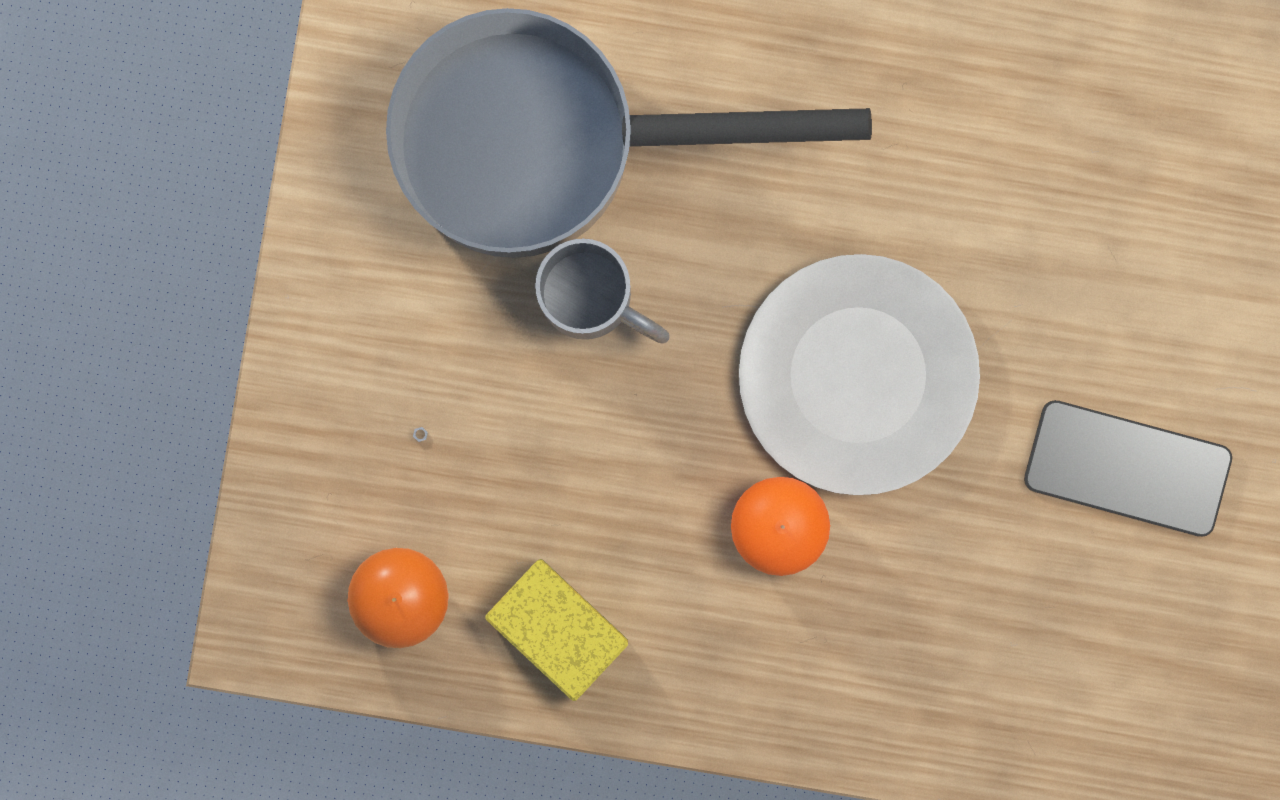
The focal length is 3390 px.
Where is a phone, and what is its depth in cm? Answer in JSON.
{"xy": [1128, 468], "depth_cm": 243.5}
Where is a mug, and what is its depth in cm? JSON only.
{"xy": [589, 292], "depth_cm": 244.3}
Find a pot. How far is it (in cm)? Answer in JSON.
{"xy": [542, 131], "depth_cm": 244.6}
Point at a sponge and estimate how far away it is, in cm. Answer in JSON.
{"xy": [557, 629], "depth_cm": 240.2}
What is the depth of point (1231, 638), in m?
2.440
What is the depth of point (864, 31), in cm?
245.1
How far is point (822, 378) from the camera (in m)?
2.441
